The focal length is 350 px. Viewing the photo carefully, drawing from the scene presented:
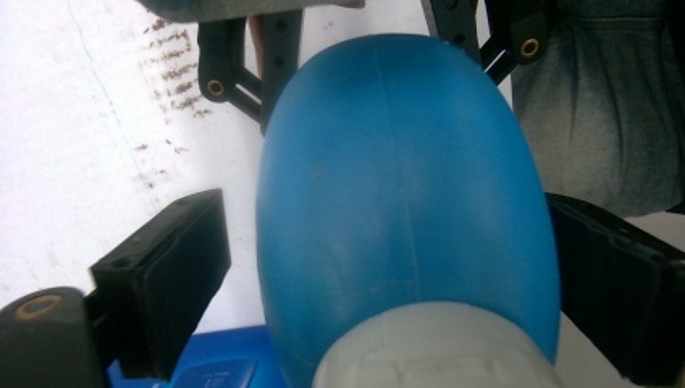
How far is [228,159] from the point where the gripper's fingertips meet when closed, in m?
0.20

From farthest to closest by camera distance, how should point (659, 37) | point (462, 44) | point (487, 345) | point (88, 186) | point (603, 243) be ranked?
1. point (659, 37)
2. point (88, 186)
3. point (462, 44)
4. point (603, 243)
5. point (487, 345)

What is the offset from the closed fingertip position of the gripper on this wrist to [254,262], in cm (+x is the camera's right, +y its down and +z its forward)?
(-8.8, 5.3, 19.6)

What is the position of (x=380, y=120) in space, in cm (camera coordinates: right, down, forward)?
(0.7, -1.3, 6.4)

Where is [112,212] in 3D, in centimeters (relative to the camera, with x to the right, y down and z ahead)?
(-19.8, 1.5, 29.9)

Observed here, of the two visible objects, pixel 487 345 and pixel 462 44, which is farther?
pixel 462 44

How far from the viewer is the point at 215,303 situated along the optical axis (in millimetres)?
324

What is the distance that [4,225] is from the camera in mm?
306

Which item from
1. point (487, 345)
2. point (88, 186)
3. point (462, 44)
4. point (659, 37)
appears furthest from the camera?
point (659, 37)

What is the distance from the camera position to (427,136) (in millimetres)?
61

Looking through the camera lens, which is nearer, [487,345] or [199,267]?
[487,345]

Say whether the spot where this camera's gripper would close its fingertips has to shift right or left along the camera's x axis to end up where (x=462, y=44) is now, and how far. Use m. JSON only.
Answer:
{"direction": "right", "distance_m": 0.026}

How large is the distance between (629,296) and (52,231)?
39.3 cm

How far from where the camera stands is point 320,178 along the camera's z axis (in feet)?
0.21

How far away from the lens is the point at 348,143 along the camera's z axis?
0.216 feet

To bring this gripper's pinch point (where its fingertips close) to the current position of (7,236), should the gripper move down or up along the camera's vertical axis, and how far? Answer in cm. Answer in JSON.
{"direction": "down", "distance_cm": 3.0}

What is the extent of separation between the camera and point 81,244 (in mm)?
310

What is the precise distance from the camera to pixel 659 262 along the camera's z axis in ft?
0.20

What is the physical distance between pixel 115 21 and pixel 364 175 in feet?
0.91

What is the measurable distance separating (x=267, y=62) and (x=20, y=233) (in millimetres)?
343

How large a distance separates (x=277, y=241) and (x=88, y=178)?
300 mm

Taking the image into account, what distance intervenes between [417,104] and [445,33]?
4.7 cm

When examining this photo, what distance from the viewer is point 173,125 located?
272mm

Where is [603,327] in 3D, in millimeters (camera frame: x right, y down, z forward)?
(55, 28, 73)

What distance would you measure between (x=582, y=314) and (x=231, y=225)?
0.873ft

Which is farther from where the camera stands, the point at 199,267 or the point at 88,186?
the point at 88,186

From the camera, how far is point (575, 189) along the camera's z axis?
15.05 inches
